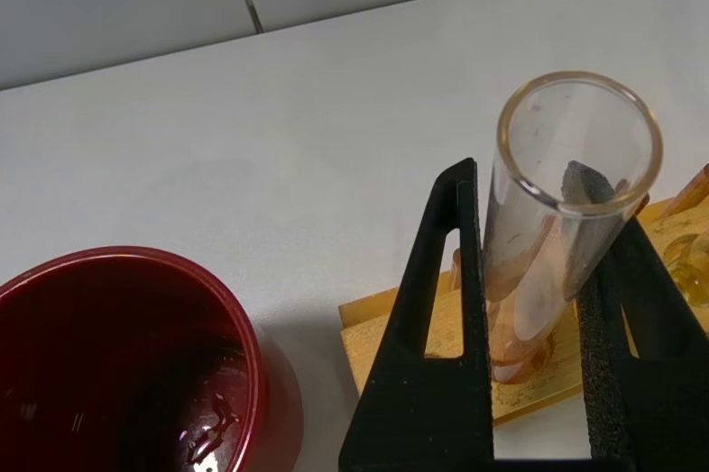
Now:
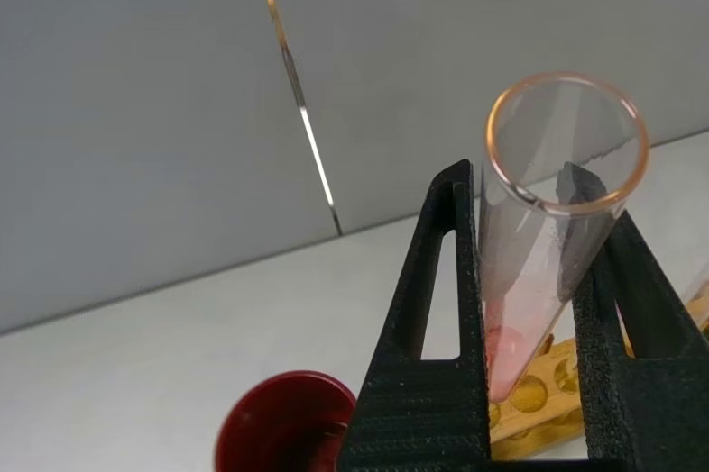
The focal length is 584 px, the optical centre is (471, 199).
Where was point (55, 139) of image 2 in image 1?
out of view
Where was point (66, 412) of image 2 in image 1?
out of view
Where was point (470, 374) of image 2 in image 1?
on the gripper
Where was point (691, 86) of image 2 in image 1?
out of view
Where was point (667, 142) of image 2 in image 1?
out of view
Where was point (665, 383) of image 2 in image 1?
on the gripper
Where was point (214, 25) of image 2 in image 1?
out of view
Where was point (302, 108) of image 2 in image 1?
out of view
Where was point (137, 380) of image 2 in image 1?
out of view
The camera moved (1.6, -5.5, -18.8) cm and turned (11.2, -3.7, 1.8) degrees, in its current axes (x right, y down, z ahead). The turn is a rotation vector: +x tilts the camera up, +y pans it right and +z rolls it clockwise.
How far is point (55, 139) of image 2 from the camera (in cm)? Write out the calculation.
Same point in image 1: out of view, so can't triangulate
Estimated depth: about 33.4 cm
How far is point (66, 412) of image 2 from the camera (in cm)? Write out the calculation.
Same point in image 1: out of view, so can't triangulate
Estimated depth: about 41.8 cm
